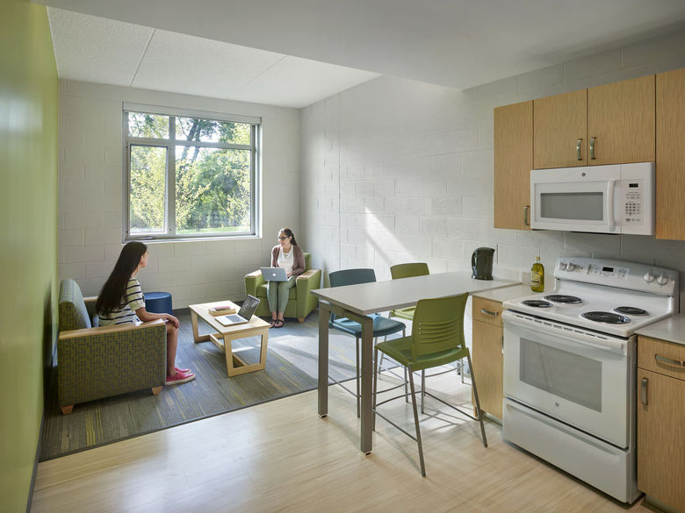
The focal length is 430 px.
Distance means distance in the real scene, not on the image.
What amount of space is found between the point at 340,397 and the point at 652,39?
3074 millimetres

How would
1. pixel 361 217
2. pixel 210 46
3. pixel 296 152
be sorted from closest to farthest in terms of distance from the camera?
1. pixel 210 46
2. pixel 361 217
3. pixel 296 152

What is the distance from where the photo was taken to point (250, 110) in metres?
6.22

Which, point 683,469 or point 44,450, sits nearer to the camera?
point 683,469

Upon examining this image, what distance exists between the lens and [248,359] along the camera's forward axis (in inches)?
160

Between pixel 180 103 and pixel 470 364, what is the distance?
16.3 feet

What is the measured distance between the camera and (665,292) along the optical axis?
7.84 ft

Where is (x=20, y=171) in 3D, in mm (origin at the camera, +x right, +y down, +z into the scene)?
(-1529, -405, 2066)

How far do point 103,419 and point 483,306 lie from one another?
2653 millimetres

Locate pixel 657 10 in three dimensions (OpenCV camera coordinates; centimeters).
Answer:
(161, -126, 223)

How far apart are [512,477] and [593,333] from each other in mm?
887

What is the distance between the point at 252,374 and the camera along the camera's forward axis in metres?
3.76

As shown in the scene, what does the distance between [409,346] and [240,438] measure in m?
1.21

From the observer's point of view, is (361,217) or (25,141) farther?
(361,217)

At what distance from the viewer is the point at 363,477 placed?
2.34 metres

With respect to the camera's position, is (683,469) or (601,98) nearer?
(683,469)

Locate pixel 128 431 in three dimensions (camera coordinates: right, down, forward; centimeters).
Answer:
(-137, 113, 279)

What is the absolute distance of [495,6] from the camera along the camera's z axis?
86.7 inches

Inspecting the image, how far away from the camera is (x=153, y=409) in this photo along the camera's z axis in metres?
3.08

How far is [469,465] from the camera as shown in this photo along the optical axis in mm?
2439

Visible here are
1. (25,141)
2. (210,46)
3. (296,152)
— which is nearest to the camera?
(25,141)

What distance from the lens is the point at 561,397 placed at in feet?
7.56

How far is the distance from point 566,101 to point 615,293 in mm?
1191
